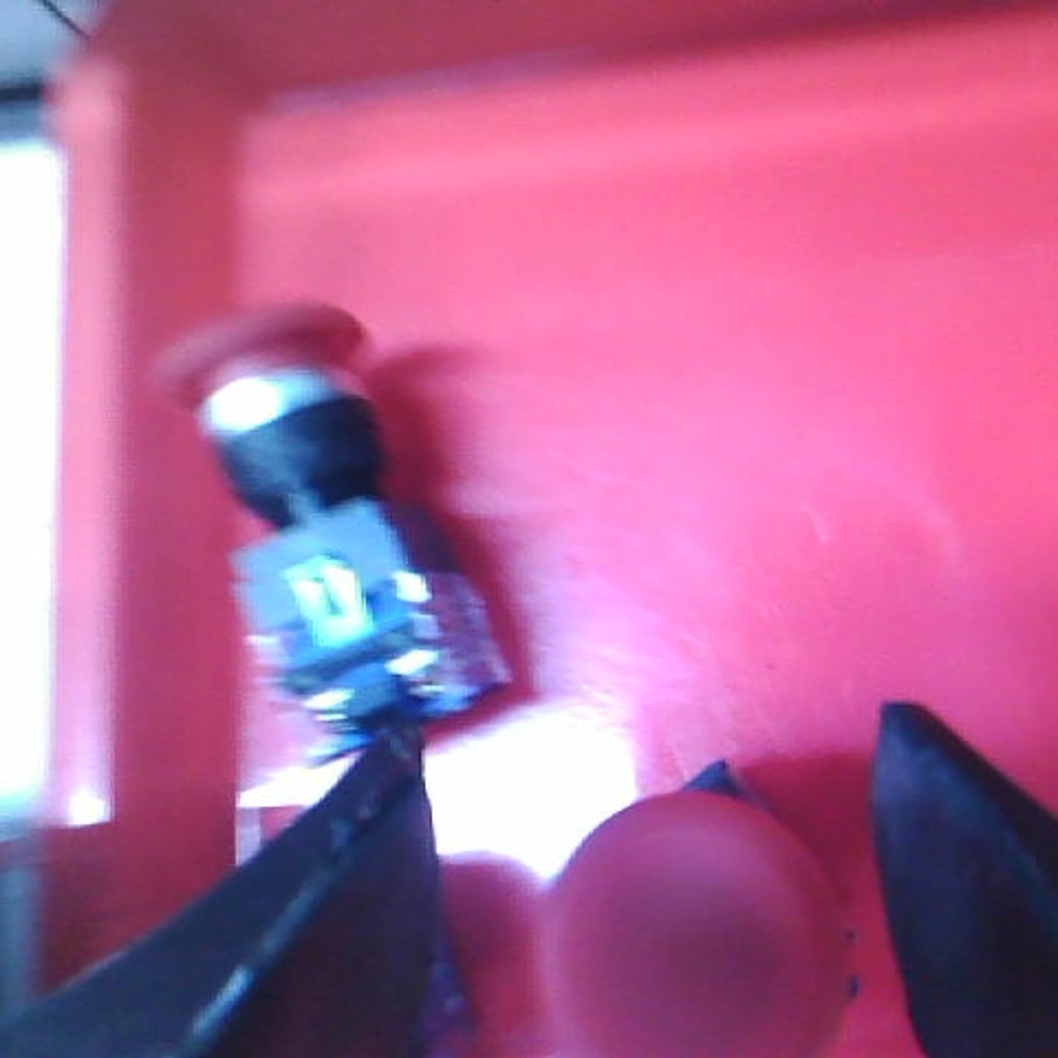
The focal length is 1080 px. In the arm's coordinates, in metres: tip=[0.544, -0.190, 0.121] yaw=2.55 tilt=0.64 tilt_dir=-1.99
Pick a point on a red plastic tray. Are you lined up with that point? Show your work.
Red plastic tray: pixel (825, 331)
Spot straight below the gripper: (686, 801)
Gap right in the image ≈ 0.024 m
Gap up in the image ≈ 0.091 m
Image right, in the arm's axes = (cos(yaw), sin(yaw)) = (cos(2.55), sin(2.55)) = (-0.830, 0.558)
Image up, in the arm's axes = (-sin(yaw), cos(yaw)) = (-0.558, -0.830)
Move = gap right * image right + gap up * image up = 0.024 * (-0.830, 0.558) + 0.091 * (-0.558, -0.830) = (-0.071, -0.062) m
Target = tip + move = (0.544, -0.190) + (-0.071, -0.062) = (0.473, -0.252) m
Length of the move = sqrt((-0.071)^2 + (-0.062)^2) = 0.094 m
Lined up (within 0.02 m)? 0.094 >= 0.02, so no
